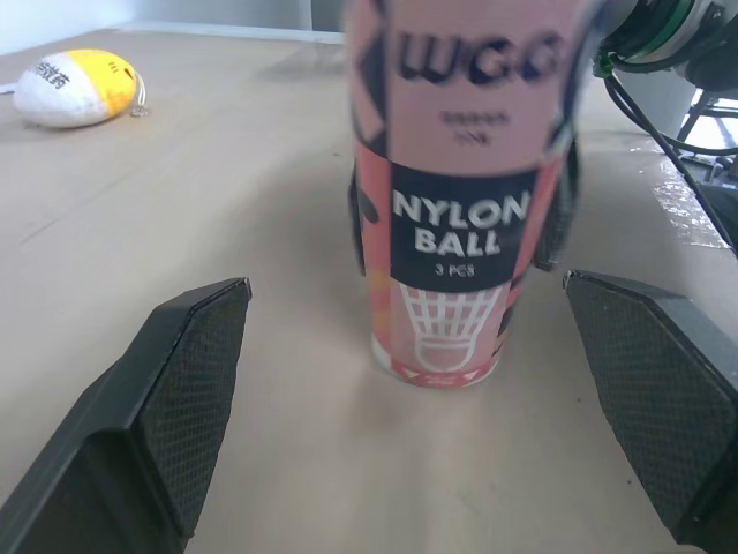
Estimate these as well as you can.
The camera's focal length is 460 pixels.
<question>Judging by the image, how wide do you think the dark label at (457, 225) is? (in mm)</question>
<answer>35 mm</answer>
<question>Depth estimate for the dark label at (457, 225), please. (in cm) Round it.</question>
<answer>12 cm</answer>
